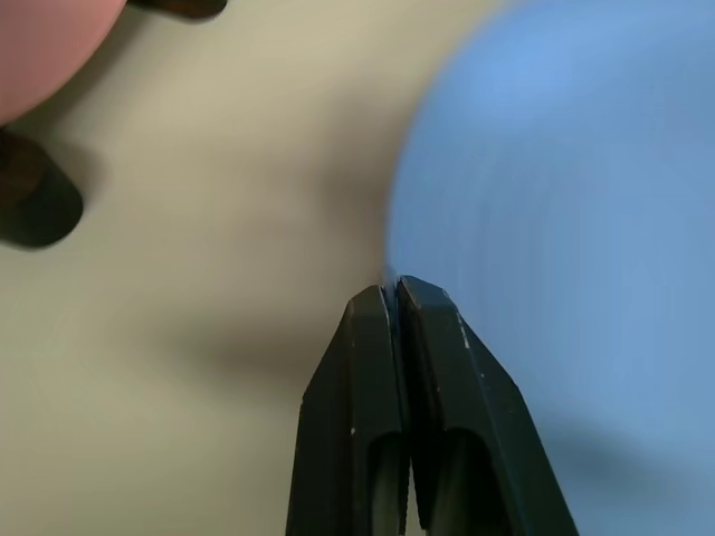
how far away is the point at [522, 265] from the camera in this shot
A rough figure will do. Say it as you would aloud.
=> twelve centimetres
Estimate the camera's range to the point at [26, 243]. A rough figure will do. Say it as you would aloud.
=> twelve centimetres
Does the camera see the point at [51, 240] at a greater distance than the point at [397, 305]? Yes or no?
=> yes
Of the point at [407, 472] and the point at [248, 256], which is a longer way from the camera?
=> the point at [248, 256]
Determine the distance from the point at [26, 243] to the point at [248, 256]. A rough figure will do. Say it as you would aloud.
=> six centimetres
I'd like the distance from the camera to the point at [468, 357]. A rough figure will do. Say it as you would aloud.
=> seven centimetres
